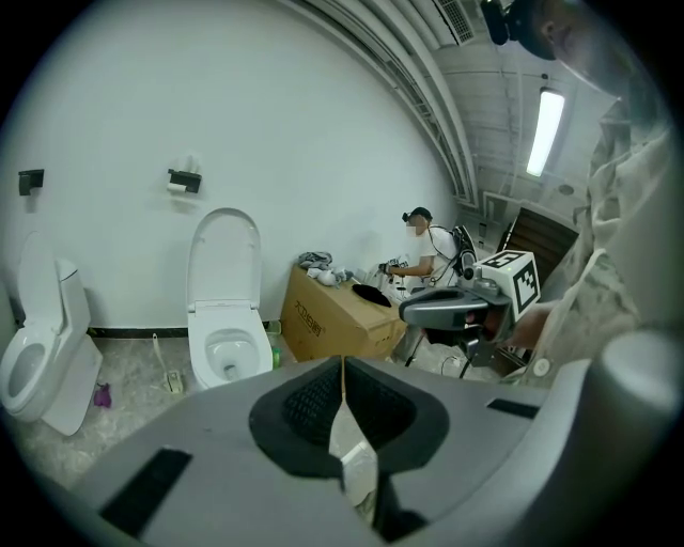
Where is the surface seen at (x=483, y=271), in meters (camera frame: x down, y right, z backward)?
(-0.003, 0.221, -0.206)

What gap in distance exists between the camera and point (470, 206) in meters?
3.258

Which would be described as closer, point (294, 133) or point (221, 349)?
point (221, 349)

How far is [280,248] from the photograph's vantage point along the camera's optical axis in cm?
118.5

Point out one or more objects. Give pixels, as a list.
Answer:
- person (426,249)

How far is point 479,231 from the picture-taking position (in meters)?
4.090

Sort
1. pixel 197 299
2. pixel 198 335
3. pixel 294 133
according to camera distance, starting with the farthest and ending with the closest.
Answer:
pixel 294 133 > pixel 197 299 > pixel 198 335

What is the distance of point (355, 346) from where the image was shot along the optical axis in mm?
797

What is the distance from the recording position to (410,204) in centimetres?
209.1

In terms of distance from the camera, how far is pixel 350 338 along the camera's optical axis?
81.6 cm

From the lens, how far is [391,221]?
194.6 cm

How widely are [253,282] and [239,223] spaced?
0.345 meters

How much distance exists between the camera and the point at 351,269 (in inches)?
70.64

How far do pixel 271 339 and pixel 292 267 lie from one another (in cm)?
68.4

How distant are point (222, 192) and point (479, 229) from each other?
19.890 ft

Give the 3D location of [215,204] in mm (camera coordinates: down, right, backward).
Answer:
(-416, -764, -779)

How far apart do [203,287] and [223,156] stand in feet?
2.500
